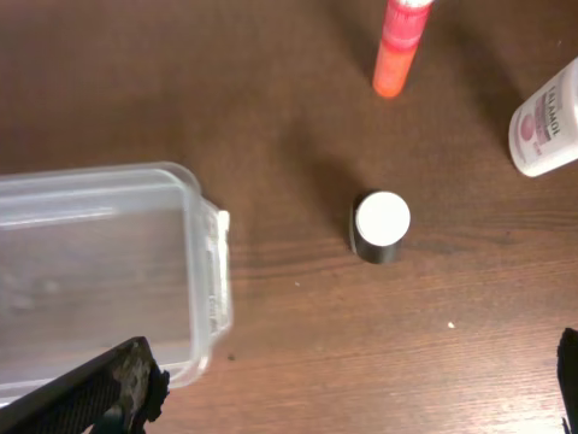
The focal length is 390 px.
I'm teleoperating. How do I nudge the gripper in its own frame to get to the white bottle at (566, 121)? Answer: It's 150 mm right, 21 mm up and 191 mm forward.
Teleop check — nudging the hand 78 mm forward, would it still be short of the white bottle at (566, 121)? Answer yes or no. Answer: yes
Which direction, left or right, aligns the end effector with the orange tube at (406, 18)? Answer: The answer is right.
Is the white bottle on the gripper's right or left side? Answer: For the white bottle, it's right.
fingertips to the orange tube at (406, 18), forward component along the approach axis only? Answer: Around 199 mm forward.
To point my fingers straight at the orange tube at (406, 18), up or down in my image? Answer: That's a move up.
